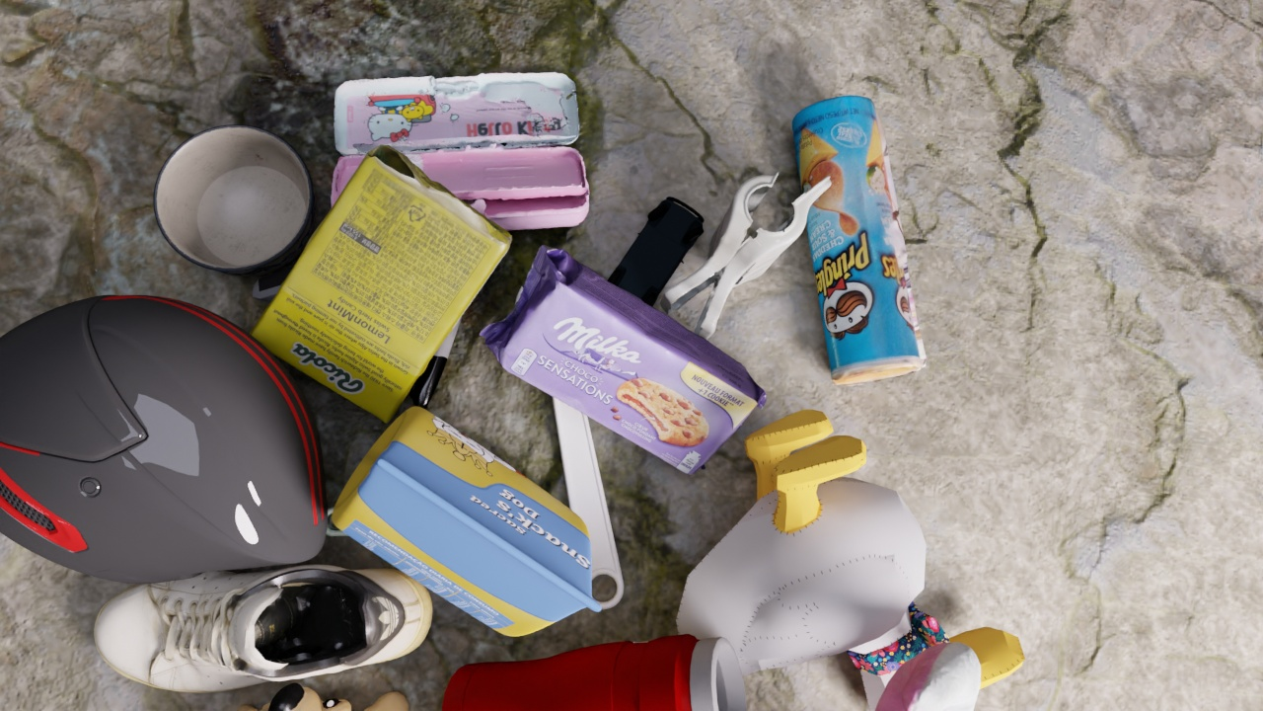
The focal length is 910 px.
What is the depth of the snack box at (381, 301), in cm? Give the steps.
Edges: (440, 183), (311, 378)
True size across the view ≈ 17.2 cm
Size in the image = √((440 - 311)² + (378 - 183)²) = 234 px
Distance from the camera = focal length · true size / size in the image = 910 · 17.2 / 234 = 66.9 cm
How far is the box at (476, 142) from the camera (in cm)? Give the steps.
Edges: (331, 177), (587, 177)
True size across the view ≈ 20.9 cm
Size in the image = 587 - 331 = 256 px
Distance from the camera = focal length · true size / size in the image = 910 · 20.9 / 256 = 74.3 cm
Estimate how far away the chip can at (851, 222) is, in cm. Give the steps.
Edges: (829, 98), (883, 378)
True size across the view ≈ 23.5 cm
Size in the image = √((883 - 829)² + (378 - 98)²) = 285 px
Distance from the camera = focal length · true size / size in the image = 910 · 23.5 / 285 = 75.0 cm
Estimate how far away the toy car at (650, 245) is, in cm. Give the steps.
Edges: (687, 205), (630, 293)
True size across the view ≈ 8.6 cm
Size in the image = √((687 - 630)² + (293 - 205)²) = 105 px
Distance from the camera = focal length · true size / size in the image = 910 · 8.6 / 105 = 74.5 cm
